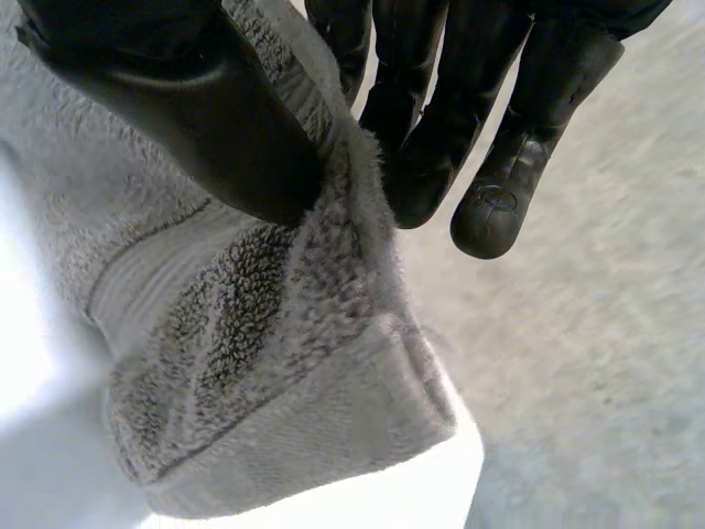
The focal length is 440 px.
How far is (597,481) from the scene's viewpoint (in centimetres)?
67.2

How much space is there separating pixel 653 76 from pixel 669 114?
5.3 cm

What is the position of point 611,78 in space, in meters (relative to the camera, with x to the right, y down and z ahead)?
(0.357, -0.247, 0.583)

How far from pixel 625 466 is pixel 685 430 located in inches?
4.02

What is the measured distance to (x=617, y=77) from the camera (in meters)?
0.580

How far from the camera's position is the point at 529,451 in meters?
0.713

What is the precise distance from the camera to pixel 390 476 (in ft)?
1.597

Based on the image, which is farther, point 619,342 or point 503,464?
point 503,464

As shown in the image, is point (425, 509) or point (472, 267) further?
point (472, 267)

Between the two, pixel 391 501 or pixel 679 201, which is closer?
pixel 391 501

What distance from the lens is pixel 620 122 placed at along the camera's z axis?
1.922 feet

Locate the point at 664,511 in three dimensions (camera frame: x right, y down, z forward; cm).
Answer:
(46.7, 37.1, 63.6)

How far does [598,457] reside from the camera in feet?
2.185

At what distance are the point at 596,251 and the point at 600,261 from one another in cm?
1.6

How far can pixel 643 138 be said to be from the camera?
577 mm

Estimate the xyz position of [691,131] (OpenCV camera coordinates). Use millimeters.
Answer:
(441, -166, 554)

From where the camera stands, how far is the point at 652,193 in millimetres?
582

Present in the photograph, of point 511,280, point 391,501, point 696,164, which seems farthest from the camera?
point 511,280

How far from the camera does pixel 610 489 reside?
665 mm

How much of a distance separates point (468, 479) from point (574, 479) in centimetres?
18.9

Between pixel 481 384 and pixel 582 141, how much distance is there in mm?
409

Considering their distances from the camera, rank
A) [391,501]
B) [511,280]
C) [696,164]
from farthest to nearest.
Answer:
[511,280]
[696,164]
[391,501]
